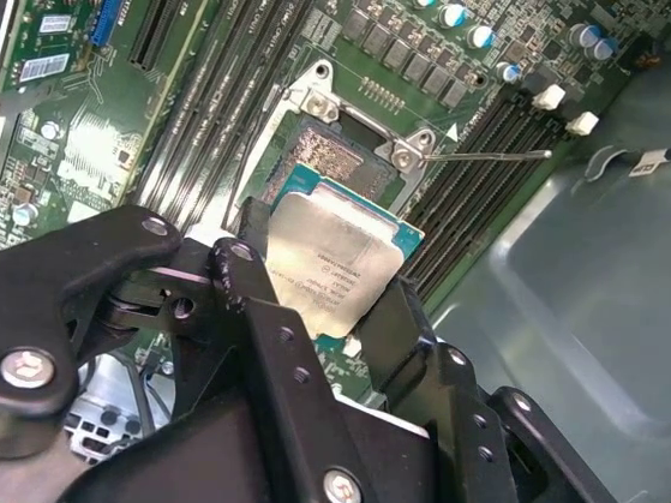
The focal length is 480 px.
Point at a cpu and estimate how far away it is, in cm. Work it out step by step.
Pixel: (336, 265)
Edge pixels: (269, 223), (382, 292)
Size in the image = sqrt((382 - 269)**2 + (292 - 223)**2) = 132 px
Physical size ~ 4.2 cm
Depth = focal length * physical size / size in the image = 480 * 4.2 / 132 = 15.3 cm
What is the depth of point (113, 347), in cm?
9.9
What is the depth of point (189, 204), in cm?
23.1
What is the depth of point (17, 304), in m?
0.07
